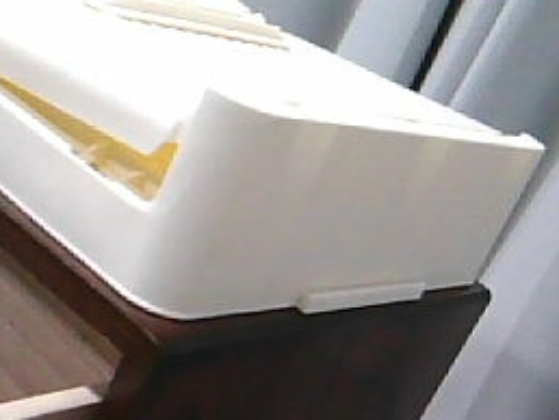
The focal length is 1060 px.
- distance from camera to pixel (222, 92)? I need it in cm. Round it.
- ~31 centimeters.
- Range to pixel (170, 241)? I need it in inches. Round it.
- ~13 inches.
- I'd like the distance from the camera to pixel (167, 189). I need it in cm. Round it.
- ~32 centimeters.
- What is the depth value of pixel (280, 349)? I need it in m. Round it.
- ~0.37 meters.
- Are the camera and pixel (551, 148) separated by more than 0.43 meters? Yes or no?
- Yes.
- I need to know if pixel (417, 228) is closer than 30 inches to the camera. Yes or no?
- Yes.
